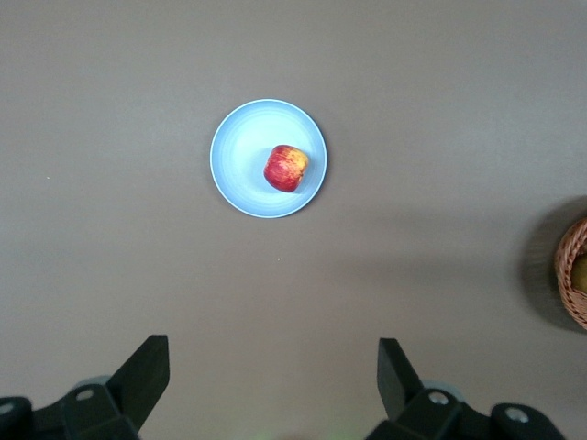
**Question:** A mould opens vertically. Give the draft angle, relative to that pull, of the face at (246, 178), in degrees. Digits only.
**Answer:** 85

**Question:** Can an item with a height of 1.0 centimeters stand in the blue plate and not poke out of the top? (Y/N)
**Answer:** Y

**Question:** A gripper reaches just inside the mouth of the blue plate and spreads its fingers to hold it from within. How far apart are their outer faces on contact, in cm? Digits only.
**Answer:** 18.6

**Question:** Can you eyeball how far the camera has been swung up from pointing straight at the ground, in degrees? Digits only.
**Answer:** 9

